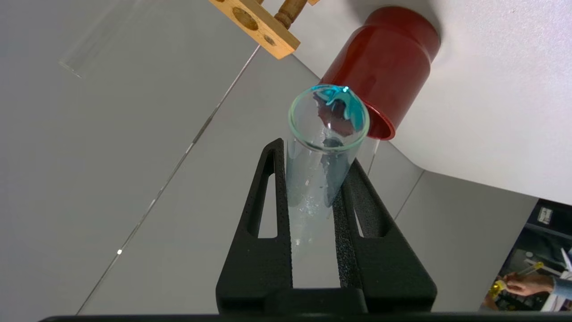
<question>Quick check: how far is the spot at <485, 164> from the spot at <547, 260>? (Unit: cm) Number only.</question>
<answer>105</answer>
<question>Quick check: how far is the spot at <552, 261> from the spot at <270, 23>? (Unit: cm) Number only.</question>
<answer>141</answer>
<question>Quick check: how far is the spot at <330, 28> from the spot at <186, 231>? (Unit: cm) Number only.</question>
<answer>34</answer>
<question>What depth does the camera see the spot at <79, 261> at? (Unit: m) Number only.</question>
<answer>0.39</answer>
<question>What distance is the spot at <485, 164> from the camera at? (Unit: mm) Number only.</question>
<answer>402</answer>
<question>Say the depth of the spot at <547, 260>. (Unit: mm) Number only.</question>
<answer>1081</answer>
